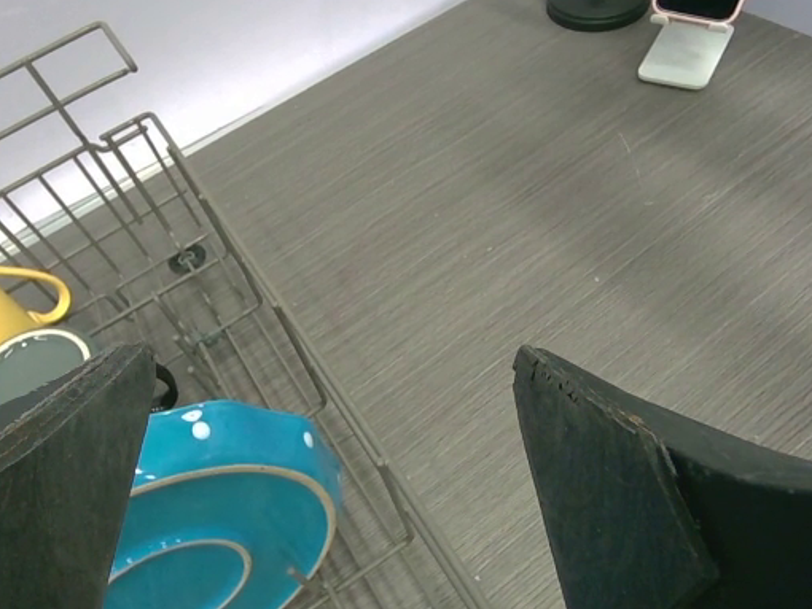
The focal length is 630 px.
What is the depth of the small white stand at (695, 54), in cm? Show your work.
True size ≈ 6.6 cm
Edges: (651, 46), (720, 59)
Size in the image = √((720 - 651)² + (59 - 46)²) = 70 px
Depth = focal length × true size / size in the image = 630 × 6.6 / 70 = 59.4 cm
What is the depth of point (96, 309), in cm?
58.1
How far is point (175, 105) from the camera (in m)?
0.71
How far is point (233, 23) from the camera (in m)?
0.69
